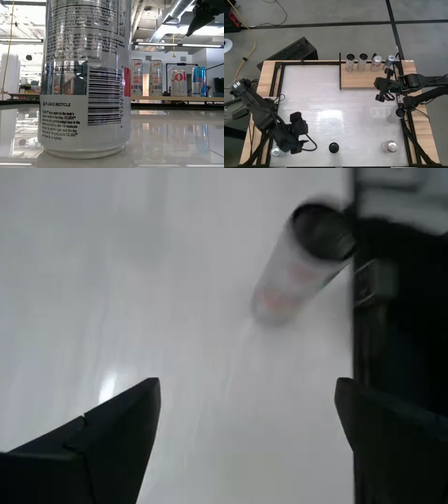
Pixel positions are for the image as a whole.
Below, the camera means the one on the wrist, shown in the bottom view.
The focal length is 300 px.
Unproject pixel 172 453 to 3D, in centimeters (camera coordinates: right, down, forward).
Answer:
(-5.4, 12.2, 31.1)

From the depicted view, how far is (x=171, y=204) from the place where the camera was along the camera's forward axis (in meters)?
0.382

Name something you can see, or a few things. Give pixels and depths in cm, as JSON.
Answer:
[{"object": "slim can", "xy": [302, 262], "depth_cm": 20.4}]

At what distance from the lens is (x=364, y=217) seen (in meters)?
0.401

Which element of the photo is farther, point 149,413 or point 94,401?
point 94,401

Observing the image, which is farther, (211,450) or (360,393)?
(211,450)

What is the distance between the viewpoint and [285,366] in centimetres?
34.5

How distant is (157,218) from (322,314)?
23.4 centimetres

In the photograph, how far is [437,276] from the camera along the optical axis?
389mm

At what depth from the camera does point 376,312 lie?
1.112ft

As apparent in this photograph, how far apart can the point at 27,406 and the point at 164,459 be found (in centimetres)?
15.4

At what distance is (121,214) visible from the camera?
0.373 meters

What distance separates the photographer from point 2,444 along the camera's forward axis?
0.978 ft

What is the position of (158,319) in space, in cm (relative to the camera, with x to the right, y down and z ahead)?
(-7.5, -1.9, 34.6)

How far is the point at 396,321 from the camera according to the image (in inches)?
13.92

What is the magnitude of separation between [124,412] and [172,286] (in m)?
0.293

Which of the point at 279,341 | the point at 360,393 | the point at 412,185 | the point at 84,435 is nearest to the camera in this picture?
the point at 84,435

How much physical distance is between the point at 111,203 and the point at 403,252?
0.378m
